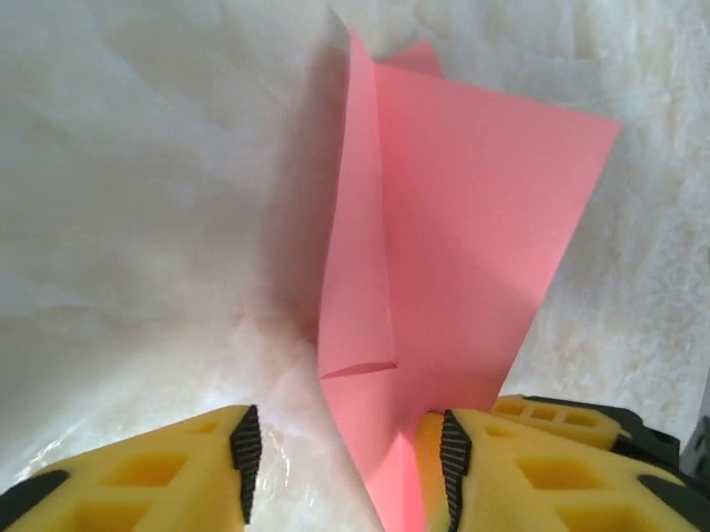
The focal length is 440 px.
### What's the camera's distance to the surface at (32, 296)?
Depth: 9.4 centimetres.

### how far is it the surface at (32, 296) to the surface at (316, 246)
Approximately 7.5 centimetres.

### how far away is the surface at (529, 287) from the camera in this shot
12.8 centimetres.

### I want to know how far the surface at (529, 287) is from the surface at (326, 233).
I get 6.4 centimetres.

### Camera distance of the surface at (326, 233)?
Maybe 14.1 centimetres.

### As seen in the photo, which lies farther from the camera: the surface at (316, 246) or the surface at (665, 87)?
Probably the surface at (665, 87).

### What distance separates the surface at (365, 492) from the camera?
17.0 centimetres, roughly.

